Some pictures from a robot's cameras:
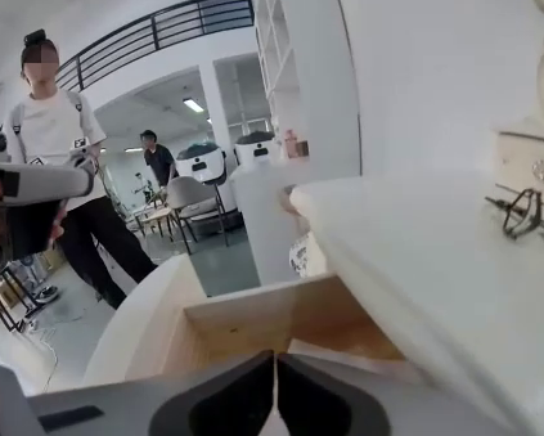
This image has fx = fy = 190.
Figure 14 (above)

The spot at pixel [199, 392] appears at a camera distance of 2.0 inches.
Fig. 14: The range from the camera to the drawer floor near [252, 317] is 7.2 inches.
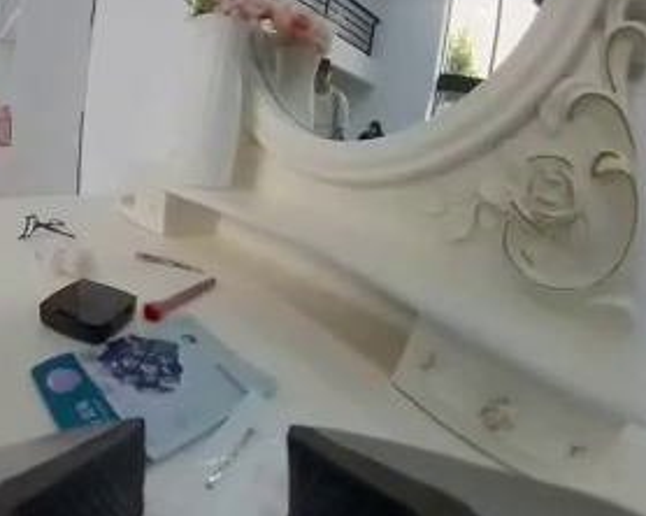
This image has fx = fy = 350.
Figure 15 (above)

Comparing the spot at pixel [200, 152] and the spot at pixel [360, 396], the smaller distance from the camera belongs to the spot at pixel [360, 396].
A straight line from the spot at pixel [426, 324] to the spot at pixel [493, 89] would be 9.2 inches long.
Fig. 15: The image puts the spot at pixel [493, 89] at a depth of 12.9 inches.
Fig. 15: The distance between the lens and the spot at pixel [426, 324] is 11.2 inches.
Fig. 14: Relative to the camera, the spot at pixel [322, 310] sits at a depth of 7.3 inches.
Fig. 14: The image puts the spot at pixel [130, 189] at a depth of 154.6 inches.
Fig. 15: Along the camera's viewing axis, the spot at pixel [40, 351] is 8.0 inches out.
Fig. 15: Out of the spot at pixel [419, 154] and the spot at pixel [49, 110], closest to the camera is the spot at pixel [419, 154].
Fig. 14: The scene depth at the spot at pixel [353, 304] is 7.4 inches.
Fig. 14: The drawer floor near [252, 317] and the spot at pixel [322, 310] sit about 2.9 inches from each other.
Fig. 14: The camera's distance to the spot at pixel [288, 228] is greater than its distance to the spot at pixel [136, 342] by 32.9 inches.
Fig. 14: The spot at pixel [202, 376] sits 2.5 inches from the camera.
